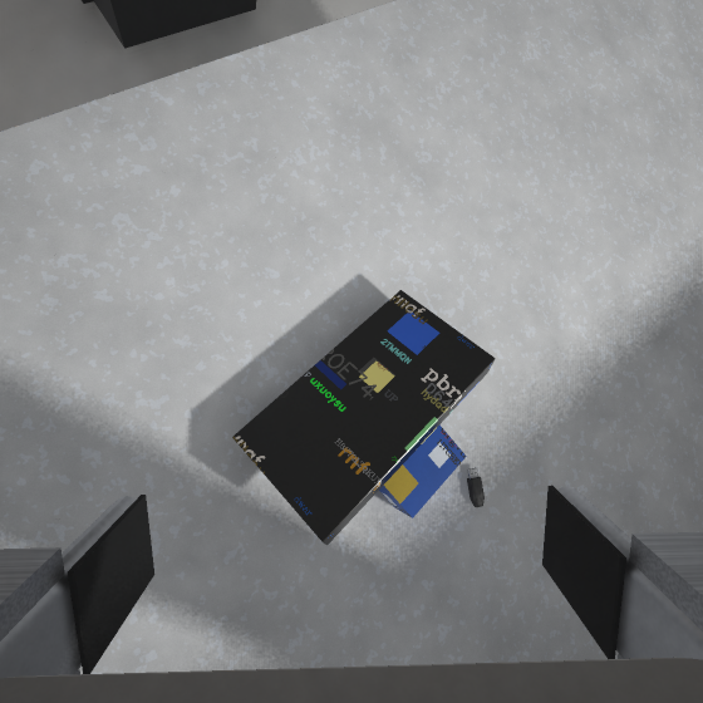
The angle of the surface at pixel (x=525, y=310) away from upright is 90°.
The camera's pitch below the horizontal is 72°.
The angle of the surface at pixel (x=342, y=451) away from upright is 62°.
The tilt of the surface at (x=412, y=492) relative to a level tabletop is 0°.
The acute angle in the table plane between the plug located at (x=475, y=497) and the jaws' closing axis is 83°.
